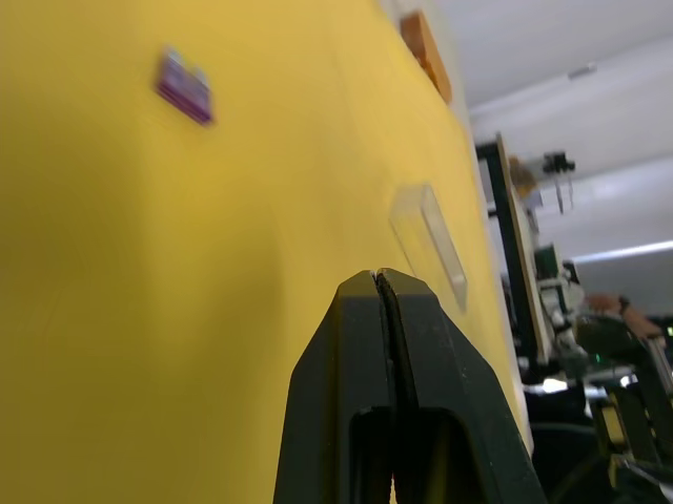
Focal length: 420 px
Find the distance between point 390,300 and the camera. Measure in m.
approx. 0.076 meters
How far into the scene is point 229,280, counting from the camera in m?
approx. 0.118 meters
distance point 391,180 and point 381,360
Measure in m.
approx. 0.226 meters
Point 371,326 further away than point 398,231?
nope
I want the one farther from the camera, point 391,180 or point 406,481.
point 391,180
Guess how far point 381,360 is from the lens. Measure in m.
approx. 0.063 meters
